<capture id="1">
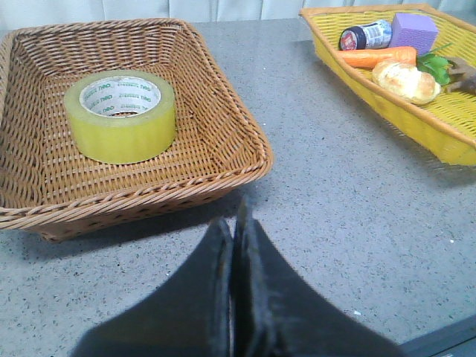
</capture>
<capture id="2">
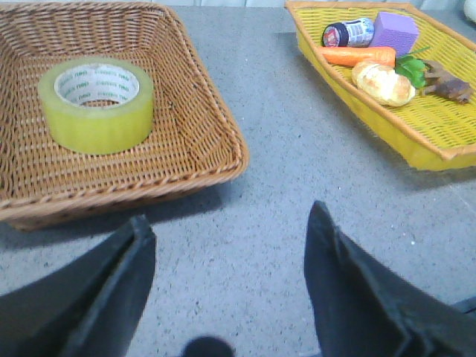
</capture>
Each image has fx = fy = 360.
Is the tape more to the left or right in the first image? Left.
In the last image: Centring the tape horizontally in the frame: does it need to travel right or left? Right.
